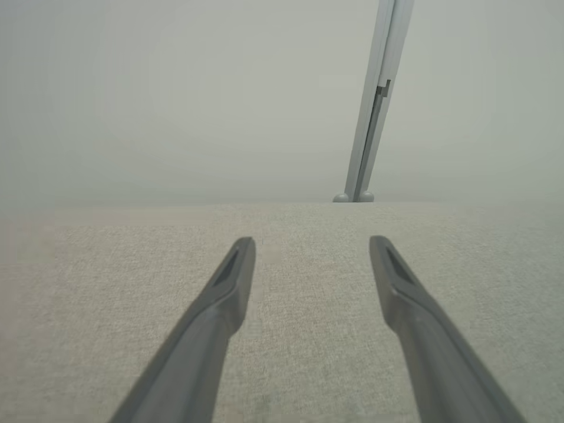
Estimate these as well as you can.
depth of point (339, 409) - 15.7 centimeters
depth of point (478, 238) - 32.3 centimeters
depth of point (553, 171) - 75.7 centimeters
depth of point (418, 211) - 38.3 centimeters
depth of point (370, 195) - 74.6 centimeters
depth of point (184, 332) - 6.8 centimeters
